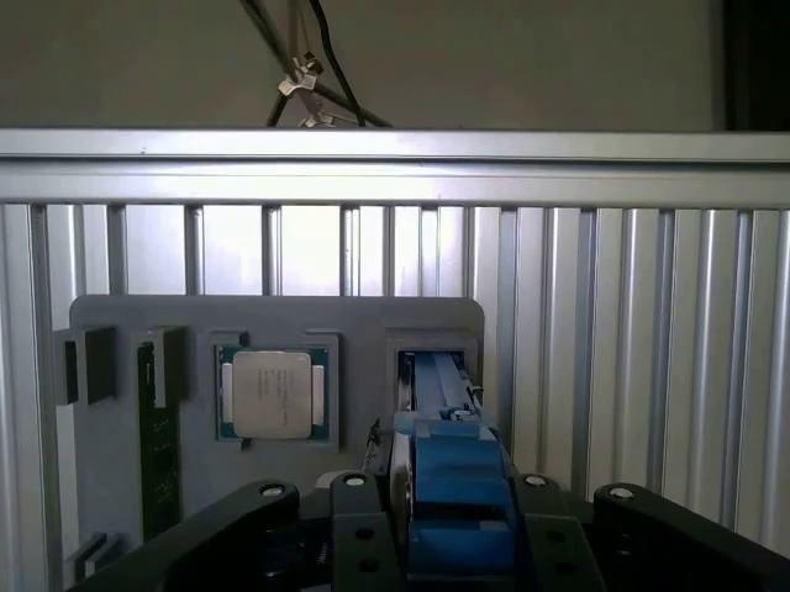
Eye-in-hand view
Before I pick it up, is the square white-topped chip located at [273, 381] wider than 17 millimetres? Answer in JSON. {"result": true}
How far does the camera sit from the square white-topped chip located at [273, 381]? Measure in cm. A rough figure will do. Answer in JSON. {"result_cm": 23}
